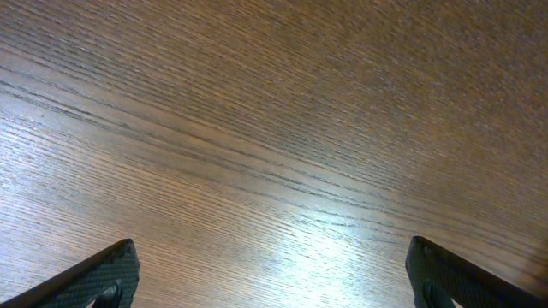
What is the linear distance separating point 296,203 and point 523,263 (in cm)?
17.4

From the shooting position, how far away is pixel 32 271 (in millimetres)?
169

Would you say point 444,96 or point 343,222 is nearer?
point 444,96

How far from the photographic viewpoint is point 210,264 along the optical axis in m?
0.176

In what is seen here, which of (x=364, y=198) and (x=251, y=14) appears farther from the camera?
(x=364, y=198)

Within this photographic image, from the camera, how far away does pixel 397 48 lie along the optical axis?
0.129 m

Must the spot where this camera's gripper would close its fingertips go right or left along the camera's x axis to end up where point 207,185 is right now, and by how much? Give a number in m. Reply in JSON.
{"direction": "left", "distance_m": 0.036}

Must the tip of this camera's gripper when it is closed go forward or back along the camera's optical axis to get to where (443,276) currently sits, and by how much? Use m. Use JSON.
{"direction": "back", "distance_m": 0.020}

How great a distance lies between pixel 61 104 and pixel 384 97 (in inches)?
6.14

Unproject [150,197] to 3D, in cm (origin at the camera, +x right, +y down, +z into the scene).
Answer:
(-6.9, 2.3, 15.3)

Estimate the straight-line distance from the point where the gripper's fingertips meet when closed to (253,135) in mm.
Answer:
65

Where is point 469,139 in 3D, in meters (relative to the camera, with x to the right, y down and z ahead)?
(0.107, -0.009, 0.152)

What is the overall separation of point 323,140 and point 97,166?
0.119 meters

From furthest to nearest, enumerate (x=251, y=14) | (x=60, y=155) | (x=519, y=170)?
(x=519, y=170)
(x=60, y=155)
(x=251, y=14)

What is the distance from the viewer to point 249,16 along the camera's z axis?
12.0cm

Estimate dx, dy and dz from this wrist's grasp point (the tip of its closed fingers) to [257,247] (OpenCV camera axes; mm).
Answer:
(-10, 24, 78)

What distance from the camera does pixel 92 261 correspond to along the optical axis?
7.5 cm

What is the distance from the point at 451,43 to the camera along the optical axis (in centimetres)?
13.0

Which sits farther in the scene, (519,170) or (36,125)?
(519,170)

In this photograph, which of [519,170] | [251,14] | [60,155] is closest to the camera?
[251,14]

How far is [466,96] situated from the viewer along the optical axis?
0.141 metres

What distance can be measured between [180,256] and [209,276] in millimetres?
25

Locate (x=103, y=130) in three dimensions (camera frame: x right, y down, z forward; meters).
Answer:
(-0.085, -0.012, 0.136)

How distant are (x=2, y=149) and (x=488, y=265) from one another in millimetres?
302

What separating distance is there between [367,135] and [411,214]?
6.3cm

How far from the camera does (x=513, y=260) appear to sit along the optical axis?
193mm

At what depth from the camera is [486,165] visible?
159mm
